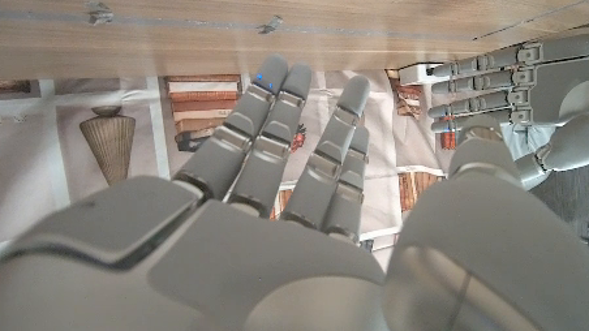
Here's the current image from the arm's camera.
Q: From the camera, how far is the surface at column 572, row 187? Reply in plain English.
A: Maybe 58.1 in.
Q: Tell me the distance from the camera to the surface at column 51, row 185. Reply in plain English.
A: The depth is 20.9 in.
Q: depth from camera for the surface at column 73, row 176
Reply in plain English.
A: Looks like 21.3 in.
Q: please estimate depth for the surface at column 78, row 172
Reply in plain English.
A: It's 21.4 in away.
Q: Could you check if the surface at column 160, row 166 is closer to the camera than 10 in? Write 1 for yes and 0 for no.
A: 0
